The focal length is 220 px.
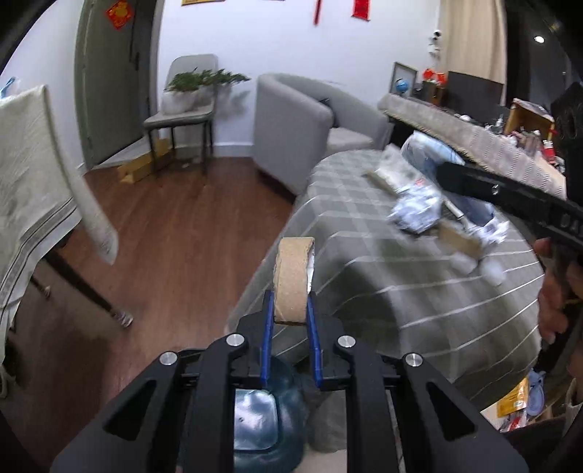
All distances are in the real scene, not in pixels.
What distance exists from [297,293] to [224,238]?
2.833 ft

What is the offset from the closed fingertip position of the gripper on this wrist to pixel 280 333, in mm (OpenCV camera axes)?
(-15, 111, 202)

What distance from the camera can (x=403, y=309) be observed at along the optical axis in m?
0.15

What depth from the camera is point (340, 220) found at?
8.76 inches

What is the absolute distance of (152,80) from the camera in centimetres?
107.0

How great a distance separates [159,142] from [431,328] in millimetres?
1844

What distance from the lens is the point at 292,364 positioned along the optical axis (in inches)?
13.05

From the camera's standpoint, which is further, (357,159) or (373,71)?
(373,71)

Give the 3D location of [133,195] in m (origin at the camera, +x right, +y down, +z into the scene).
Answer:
(-0.950, -0.278, 1.101)

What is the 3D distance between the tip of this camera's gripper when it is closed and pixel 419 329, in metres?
0.10

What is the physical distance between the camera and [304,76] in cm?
126.5

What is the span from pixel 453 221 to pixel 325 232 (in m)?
0.17

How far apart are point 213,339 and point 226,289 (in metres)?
0.20

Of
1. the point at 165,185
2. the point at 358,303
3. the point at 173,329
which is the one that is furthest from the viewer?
the point at 165,185

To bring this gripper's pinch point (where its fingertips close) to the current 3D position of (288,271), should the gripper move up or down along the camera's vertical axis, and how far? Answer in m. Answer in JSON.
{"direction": "up", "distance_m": 0.019}

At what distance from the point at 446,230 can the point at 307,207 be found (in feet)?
0.53

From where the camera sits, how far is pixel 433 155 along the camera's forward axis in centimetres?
10.4

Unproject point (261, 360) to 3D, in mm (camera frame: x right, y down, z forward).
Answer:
(-10, 41, 70)

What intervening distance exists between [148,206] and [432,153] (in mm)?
1274

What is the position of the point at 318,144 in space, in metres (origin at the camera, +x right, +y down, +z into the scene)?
(0.123, -0.410, 0.886)

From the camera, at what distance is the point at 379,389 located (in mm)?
51

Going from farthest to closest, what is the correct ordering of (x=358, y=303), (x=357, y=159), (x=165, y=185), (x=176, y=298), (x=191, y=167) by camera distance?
(x=191, y=167) > (x=165, y=185) > (x=176, y=298) > (x=357, y=159) > (x=358, y=303)

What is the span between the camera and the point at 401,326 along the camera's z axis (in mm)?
146

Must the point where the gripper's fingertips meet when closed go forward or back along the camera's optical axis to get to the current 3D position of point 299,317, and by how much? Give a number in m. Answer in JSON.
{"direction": "back", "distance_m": 0.024}

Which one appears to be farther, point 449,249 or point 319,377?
point 449,249

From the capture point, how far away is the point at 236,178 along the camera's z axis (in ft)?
4.35
